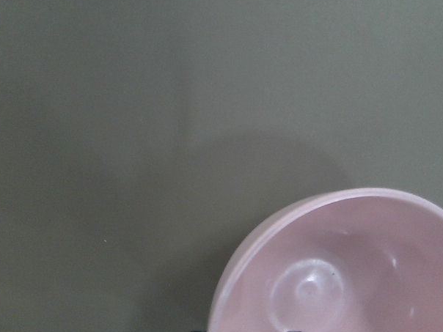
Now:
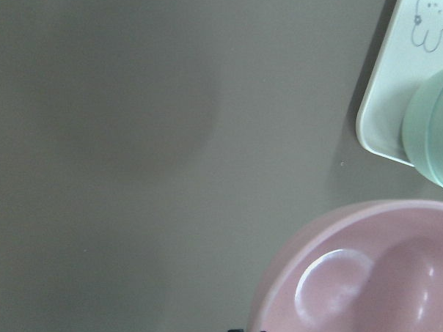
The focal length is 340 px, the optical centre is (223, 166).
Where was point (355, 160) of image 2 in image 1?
out of view
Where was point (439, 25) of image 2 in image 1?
out of view
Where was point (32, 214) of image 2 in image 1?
[12, 183]
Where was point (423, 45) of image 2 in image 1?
out of view
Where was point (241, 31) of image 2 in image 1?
out of view
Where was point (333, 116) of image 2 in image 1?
out of view
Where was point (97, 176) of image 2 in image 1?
[109, 114]
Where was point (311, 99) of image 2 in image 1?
out of view
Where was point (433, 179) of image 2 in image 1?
out of view
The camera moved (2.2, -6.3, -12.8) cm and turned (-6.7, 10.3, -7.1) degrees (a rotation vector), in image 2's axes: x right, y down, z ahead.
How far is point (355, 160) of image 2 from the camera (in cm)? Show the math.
Match in image 1: out of view, so can't triangulate
Depth by eye ≈ 37.2 cm
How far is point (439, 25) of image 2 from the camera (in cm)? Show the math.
Match in image 1: out of view, so can't triangulate
Depth by eye ≈ 37.1 cm
